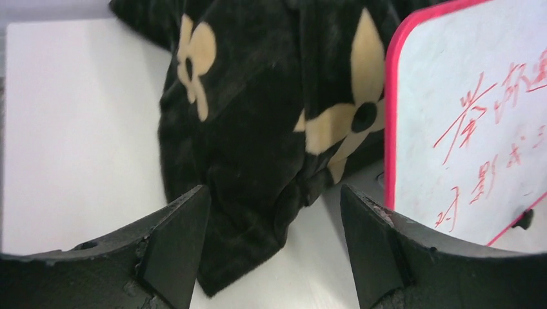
Input: Give me the range from the camera to the point at [318, 61].
Output: Estimated at 0.231 m.
Input: Give me the range from the camera to the point at [253, 170].
Output: Estimated at 0.266 m.
Input: Give me the range from the camera to the point at [220, 238].
Output: Estimated at 0.300 m.
Input: Give me the range from the camera to the point at [433, 197].
Output: Estimated at 0.229 m.
Input: Give me the range from the camera to the point at [16, 284].
Output: Estimated at 0.042 m.
Input: Give me the range from the camera to the point at [281, 93].
Output: Estimated at 0.239 m.
Input: Can you tell how far the point at [22, 217] is from the camera?
Output: Around 0.275 m.
